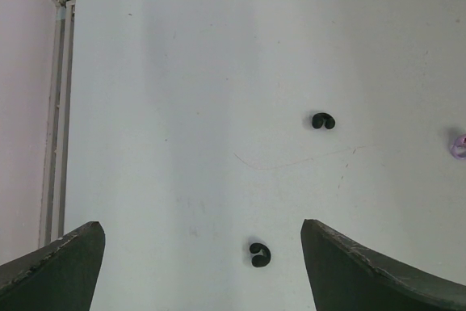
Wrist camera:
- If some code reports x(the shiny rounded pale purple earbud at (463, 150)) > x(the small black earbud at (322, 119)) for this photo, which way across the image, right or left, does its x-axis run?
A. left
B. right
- B.
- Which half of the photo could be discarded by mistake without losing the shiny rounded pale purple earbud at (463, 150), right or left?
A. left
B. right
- A.
